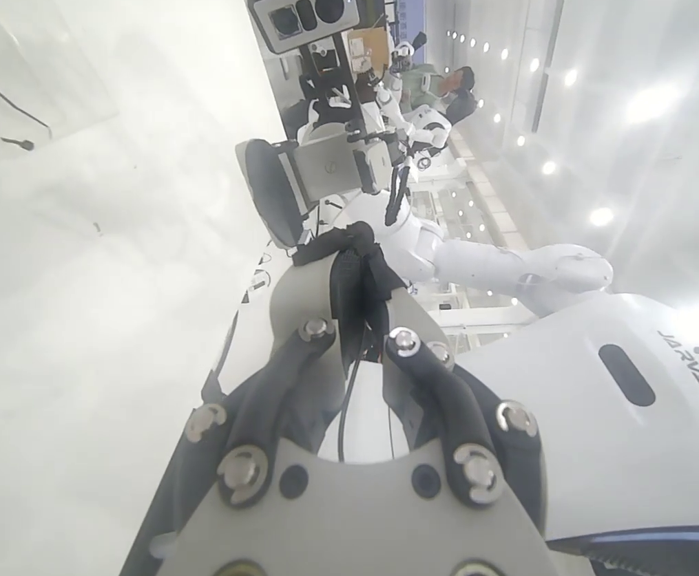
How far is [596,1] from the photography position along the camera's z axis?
3.55 meters

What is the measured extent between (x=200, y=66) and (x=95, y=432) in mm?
437

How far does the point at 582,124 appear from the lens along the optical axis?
4.08 metres

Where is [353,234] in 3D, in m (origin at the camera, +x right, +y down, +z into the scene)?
(0.003, -0.024, 0.132)

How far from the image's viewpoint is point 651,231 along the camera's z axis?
3464mm

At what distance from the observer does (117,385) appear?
0.944ft

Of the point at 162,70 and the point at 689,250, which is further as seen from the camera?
the point at 689,250

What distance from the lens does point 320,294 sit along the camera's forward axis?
0.357 ft

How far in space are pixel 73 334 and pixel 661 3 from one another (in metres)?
5.51

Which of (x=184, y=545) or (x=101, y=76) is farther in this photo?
(x=101, y=76)

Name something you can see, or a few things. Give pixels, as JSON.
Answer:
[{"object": "clear tray", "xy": [48, 73]}]

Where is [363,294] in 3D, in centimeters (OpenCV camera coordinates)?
(0.7, 0.2, 12.6)

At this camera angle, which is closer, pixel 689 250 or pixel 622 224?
pixel 689 250

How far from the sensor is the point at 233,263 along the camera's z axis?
468 millimetres

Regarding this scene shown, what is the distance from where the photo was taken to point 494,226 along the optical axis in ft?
17.82

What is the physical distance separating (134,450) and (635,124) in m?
5.30

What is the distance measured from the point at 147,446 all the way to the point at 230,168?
0.37 metres

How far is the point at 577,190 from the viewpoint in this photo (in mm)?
4365
